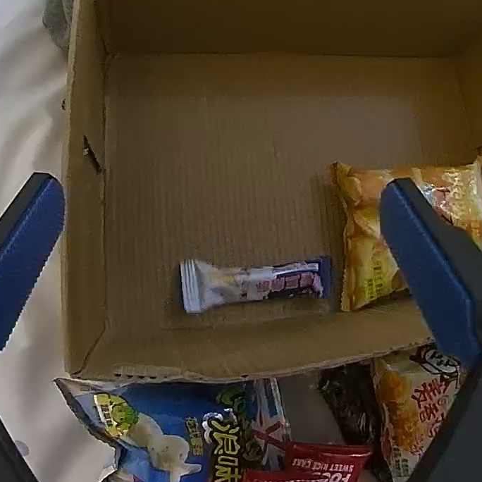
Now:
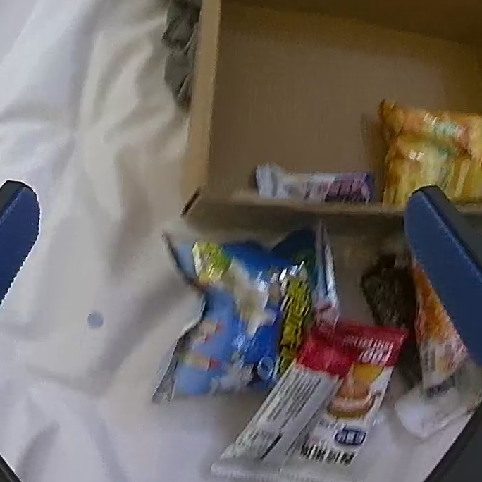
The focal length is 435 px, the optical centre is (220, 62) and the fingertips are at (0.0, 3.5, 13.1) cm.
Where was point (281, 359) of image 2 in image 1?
out of view
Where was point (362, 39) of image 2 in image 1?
[307, 79]
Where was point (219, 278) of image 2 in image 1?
[128, 432]
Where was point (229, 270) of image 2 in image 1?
[138, 424]
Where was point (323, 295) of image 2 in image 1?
[269, 416]
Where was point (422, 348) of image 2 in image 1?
[391, 461]
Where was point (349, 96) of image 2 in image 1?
[293, 159]
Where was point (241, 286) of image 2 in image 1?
[156, 439]
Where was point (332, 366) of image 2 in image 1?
out of view
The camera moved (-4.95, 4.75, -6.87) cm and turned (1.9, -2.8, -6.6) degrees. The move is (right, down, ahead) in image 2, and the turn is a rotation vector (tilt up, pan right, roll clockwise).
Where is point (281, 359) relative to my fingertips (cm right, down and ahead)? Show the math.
Same point in image 1: out of view, so can't triangulate
Estimated depth ≈ 18.3 cm
Right of the camera ≈ 3.1 cm
Down from the camera ≈ 15.1 cm
From the fingertips = (right, down, depth) − fingertips = (3.1, 15.1, 18.3) − (0.0, 3.5, 13.1) = (3.1, 11.6, 5.2) cm
Between the fingers? no
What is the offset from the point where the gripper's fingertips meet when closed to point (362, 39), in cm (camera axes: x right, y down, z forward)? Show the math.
Same point in image 1: (307, 79)
Lens distortion: small
Corrected for the turn = (307, 79) rotated by (-1.9, 2.8, 6.6) degrees = (326, 105)
Disparity in y = 105 − 39 = 66 px
Pixels from centre = 105 − 62 = 43 px
Depth = (focal length × move down − pixels from centre × move ahead) / disparity = (435 × 4.75 − 43 × (-6.87)) / 66 = (2066.25 − (-295.41)) / 66 = 2361.66 / 66 = 35.8 cm
Right of the camera ≈ 12.2 cm
Down from the camera ≈ -2.0 cm
From the fingertips = (right, down, depth) − fingertips = (12.2, -2.0, 35.8) − (0.0, 3.5, 13.1) = (12.2, -5.5, 22.7) cm
Between the fingers? no
